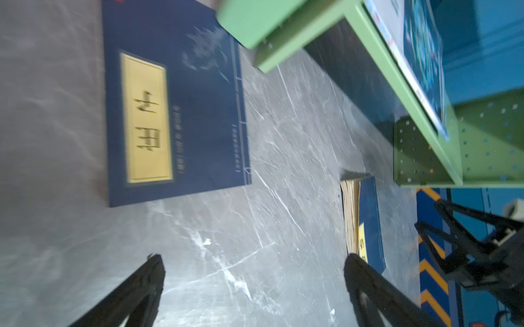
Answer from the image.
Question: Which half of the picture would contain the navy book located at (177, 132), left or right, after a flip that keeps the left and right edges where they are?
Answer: left

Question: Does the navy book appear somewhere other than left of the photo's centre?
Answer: no

